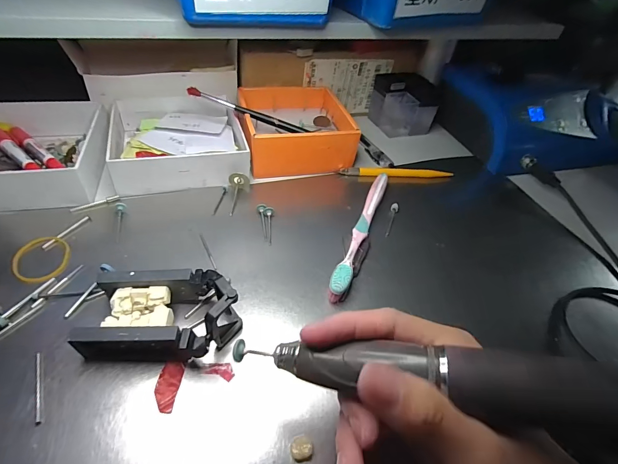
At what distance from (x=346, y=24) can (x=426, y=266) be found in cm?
25.6

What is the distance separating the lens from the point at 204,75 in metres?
0.413

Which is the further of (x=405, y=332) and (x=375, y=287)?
(x=375, y=287)

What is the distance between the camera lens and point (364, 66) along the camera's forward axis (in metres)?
0.459

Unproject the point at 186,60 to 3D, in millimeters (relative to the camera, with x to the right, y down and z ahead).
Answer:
(-165, -230, 450)

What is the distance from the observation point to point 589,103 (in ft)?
1.494

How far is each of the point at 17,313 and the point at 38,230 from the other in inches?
6.20

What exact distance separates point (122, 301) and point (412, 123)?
0.410 metres

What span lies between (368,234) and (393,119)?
0.219 meters

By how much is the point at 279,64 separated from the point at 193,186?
193mm

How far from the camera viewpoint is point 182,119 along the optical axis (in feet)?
1.307

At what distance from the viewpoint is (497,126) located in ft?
1.368

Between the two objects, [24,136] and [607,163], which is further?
[607,163]

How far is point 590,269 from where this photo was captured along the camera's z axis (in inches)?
13.09

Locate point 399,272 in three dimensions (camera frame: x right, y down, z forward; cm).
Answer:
(7.8, 3.5, 30.2)

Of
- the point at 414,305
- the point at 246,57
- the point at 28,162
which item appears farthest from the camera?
the point at 246,57

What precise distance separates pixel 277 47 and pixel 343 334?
14.40 inches

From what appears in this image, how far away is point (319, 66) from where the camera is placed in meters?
0.435

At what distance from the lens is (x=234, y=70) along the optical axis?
1.403 feet

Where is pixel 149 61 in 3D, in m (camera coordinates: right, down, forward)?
(-0.207, -0.221, 0.432)

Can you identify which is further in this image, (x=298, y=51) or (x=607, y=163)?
(x=607, y=163)

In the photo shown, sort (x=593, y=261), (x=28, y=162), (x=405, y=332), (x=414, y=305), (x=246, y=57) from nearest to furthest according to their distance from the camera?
(x=405, y=332) → (x=414, y=305) → (x=28, y=162) → (x=593, y=261) → (x=246, y=57)

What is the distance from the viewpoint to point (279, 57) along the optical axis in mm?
411
